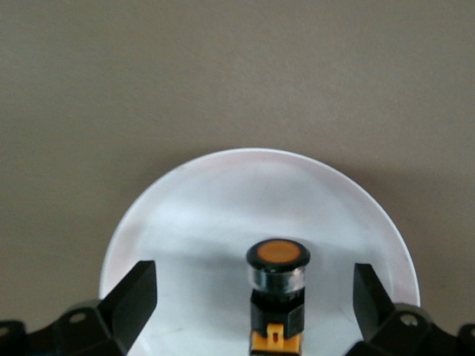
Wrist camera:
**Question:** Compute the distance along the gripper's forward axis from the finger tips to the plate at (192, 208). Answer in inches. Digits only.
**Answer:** 1.7

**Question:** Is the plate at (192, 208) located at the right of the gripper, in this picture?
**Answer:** no

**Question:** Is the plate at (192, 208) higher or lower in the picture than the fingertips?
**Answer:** higher

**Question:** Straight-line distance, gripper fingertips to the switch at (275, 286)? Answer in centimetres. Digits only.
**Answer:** 1.4

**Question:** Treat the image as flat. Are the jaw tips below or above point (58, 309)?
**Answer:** above

